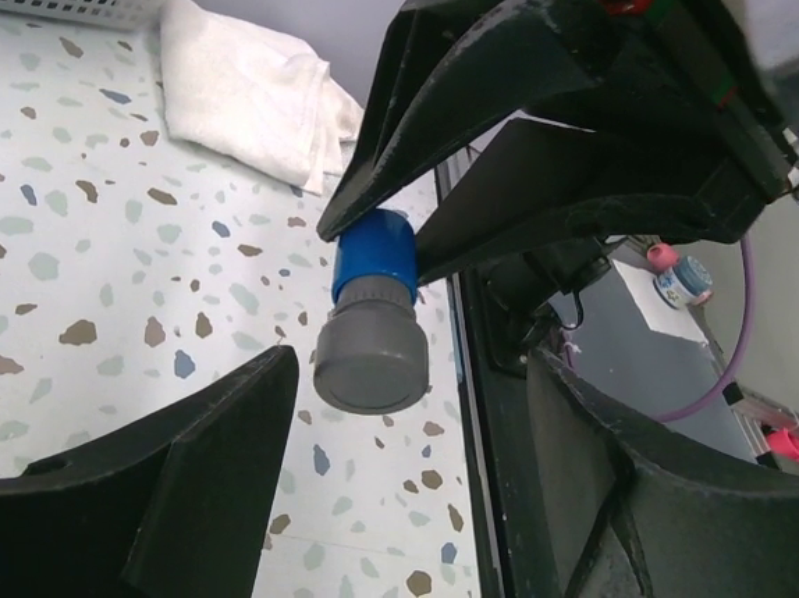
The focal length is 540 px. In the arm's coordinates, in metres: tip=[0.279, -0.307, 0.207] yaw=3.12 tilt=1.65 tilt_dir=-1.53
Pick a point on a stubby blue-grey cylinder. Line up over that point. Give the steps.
Stubby blue-grey cylinder: at (370, 367)
Going straight down, the gripper lands at: (407, 360)
Error right in the image ~ -0.009 m
Error up in the image ~ -0.002 m
Image right, in the arm's axes = (cos(yaw), sin(yaw)) = (cos(3.12), sin(3.12)) = (-1.000, 0.022)
Image up, in the arm's axes = (-sin(yaw), cos(yaw)) = (-0.022, -1.000)
Move = error right * image right + error up * image up = -0.009 * (-1.000, 0.022) + (-0.002) * (-0.022, -1.000) = (0.009, 0.002) m
Target = tip + move = (0.279, -0.307) + (0.009, 0.002) = (0.288, -0.305) m
Distance to move = sqrt(0.009**2 + 0.002**2) = 0.009 m
Lined up before moving (within 0.02 m)? 0.009 < 0.02, so yes
